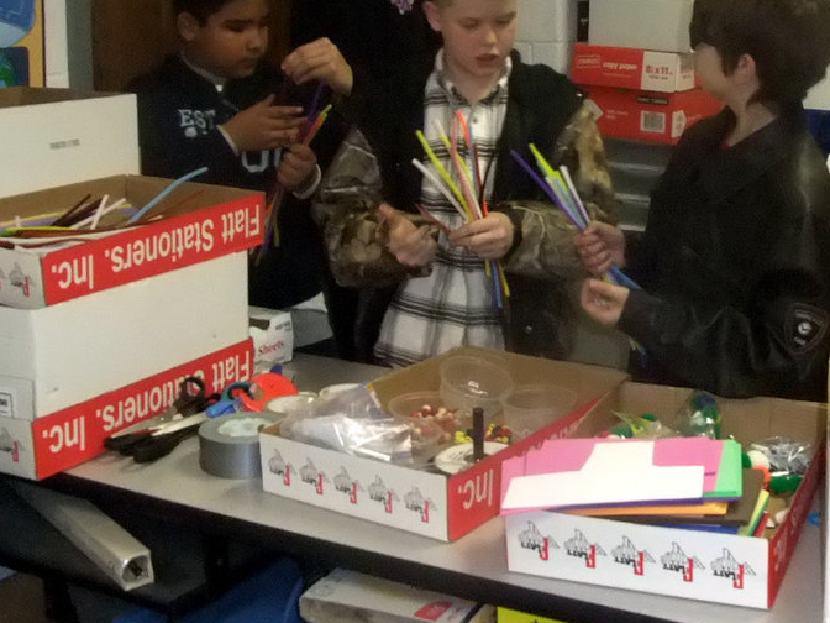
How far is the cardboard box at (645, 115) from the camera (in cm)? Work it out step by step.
Edge pixels: (596, 105), (721, 107)
Physical size ≈ 32.7 cm
Apparent size = √((721 − 596)² + (107 − 105)²) = 125 px
Focal length ≈ 1300 px
Depth = focal length × physical size ÷ apparent size = 1300 × 32.7 ÷ 125 = 340.1 cm
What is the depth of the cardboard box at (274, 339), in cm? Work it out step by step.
Edge pixels: (260, 308), (260, 372)
Physical size ≈ 10.2 cm
Apparent size = 372 − 308 = 64 px
Depth = focal length × physical size ÷ apparent size = 1300 × 10.2 ÷ 64 = 207.2 cm
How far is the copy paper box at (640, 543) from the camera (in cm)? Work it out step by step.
Edge pixels: (505, 517), (792, 557)
Physical size ≈ 29.5 cm
Apparent size = √((792 − 505)² + (557 − 517)²) = 290 px
Depth = focal length × physical size ÷ apparent size = 1300 × 29.5 ÷ 290 = 132.2 cm
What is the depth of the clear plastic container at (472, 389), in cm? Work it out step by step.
Edge pixels: (439, 384), (514, 384)
Physical size ≈ 10.3 cm
Apparent size = 514 − 439 = 75 px
Depth = focal length × physical size ÷ apparent size = 1300 × 10.3 ÷ 75 = 178.5 cm
